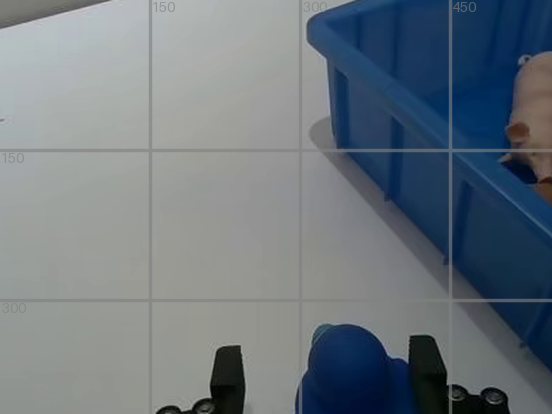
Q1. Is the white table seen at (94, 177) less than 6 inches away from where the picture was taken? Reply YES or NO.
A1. NO

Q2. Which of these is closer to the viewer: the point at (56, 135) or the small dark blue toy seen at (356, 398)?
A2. It looks like the small dark blue toy seen at (356, 398) is nearer.

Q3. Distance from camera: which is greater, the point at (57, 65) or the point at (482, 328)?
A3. The point at (57, 65) is farther.

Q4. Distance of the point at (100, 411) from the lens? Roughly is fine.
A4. About 8 inches from the camera.

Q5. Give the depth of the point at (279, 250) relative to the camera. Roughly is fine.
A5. 10 inches from the camera.

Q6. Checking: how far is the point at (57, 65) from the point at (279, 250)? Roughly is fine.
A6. Somewhere around 9 inches.

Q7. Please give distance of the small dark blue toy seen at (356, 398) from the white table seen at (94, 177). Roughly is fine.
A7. My estimate is 8 inches.

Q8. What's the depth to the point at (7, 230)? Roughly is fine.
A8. 11 inches from the camera.

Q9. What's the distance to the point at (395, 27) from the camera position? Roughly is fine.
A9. Depth: 10 inches.

